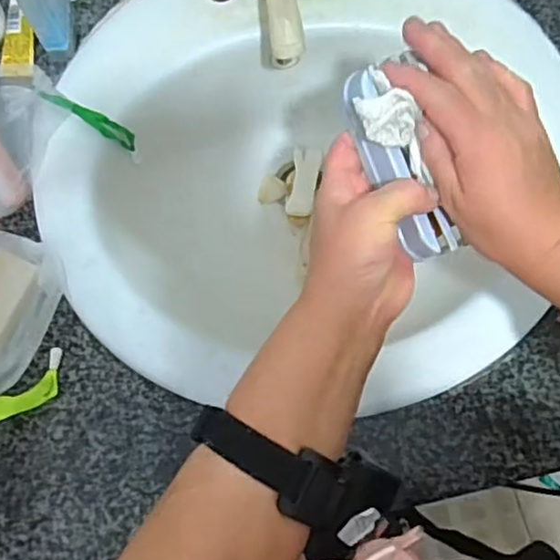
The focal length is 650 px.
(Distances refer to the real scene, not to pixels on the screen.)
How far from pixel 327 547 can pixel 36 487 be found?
261 mm

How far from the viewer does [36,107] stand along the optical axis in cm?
56.3

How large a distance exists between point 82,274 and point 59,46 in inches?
8.52

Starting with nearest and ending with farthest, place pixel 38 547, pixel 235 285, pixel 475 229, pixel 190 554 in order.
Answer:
pixel 190 554, pixel 475 229, pixel 38 547, pixel 235 285

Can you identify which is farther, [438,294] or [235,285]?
[235,285]

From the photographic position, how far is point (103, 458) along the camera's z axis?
1.719ft

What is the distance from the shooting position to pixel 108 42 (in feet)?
1.968

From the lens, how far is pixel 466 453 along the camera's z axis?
20.94 inches

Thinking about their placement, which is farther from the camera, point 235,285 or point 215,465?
point 235,285

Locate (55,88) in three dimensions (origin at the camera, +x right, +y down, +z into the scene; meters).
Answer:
(-0.205, -0.175, 0.572)

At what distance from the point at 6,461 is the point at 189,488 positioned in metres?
0.252

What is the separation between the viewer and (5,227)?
0.561 metres

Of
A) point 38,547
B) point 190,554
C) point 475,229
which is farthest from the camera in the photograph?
point 38,547

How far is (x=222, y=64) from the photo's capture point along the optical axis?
62.1 centimetres

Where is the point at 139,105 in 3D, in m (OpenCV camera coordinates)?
(-0.132, -0.164, 0.593)

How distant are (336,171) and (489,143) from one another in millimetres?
94

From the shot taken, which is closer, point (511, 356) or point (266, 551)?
point (266, 551)

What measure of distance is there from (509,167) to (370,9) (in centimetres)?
31.3

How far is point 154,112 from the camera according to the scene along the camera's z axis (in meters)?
0.605

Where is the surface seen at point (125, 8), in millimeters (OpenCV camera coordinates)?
(-151, -266, 613)

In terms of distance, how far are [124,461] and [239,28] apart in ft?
1.330

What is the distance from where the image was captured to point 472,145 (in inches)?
14.50

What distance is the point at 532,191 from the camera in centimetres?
36.5
